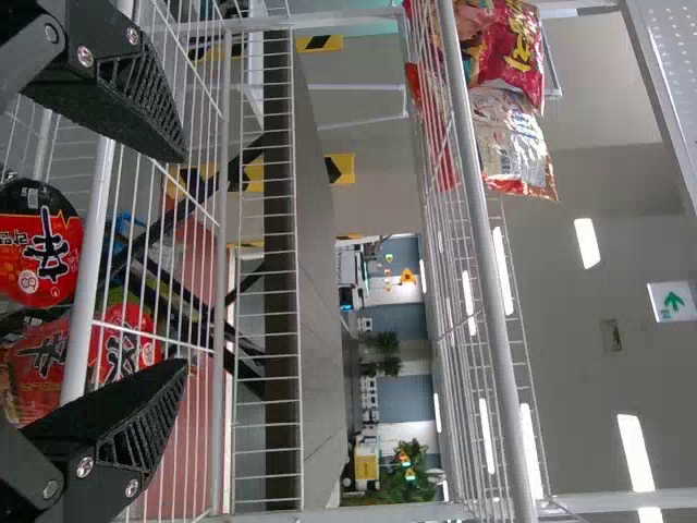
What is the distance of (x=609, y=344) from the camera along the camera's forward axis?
233.3 cm

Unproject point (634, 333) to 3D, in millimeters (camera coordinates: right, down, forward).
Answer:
(1524, 408, 2307)

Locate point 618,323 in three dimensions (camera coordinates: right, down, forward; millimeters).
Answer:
(1457, 354, 2343)

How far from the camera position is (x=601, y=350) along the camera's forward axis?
2.338 metres

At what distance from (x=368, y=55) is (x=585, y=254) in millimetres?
1619

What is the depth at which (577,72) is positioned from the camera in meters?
1.773

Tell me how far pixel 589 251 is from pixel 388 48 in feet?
5.180

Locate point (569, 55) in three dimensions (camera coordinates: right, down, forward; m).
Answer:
(0.914, -0.866, 1.802)

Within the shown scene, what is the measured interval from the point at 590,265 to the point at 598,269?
0.156ft

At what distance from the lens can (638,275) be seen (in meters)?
2.342

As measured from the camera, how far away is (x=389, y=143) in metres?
1.754

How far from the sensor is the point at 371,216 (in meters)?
2.158

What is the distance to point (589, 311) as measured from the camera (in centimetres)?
238.6

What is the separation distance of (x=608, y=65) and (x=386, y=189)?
1.054 m

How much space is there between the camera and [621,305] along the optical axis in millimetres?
2352

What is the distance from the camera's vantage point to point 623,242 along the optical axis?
2.384 metres
